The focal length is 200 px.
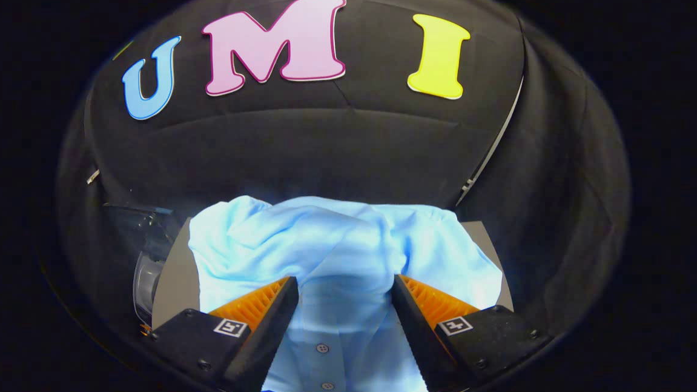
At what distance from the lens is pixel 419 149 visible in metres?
0.514

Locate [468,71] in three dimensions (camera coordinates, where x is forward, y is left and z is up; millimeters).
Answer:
(333, -304, 366)

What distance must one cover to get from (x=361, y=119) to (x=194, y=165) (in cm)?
53.6

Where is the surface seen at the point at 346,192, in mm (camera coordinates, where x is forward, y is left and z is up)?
(625, 8, 11)

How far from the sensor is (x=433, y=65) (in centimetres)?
33.4

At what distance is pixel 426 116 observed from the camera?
441 millimetres

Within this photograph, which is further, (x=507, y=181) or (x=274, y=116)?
(x=507, y=181)

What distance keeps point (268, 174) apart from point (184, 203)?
42.9cm

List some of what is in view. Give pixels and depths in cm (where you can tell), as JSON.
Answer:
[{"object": "thin pale strip", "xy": [490, 156], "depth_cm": 54.2}, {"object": "light blue buttoned shirt", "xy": [341, 240]}]

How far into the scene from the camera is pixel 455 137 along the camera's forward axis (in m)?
0.486

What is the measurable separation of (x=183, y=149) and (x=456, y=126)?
0.808m

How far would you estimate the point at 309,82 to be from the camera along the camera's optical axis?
1.224 ft

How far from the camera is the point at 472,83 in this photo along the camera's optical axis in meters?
0.359

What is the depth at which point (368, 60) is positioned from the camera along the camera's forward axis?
1.108 feet

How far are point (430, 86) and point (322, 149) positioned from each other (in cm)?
33.5

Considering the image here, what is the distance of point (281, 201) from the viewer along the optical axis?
2.057 feet

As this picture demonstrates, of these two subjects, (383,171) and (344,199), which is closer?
(383,171)
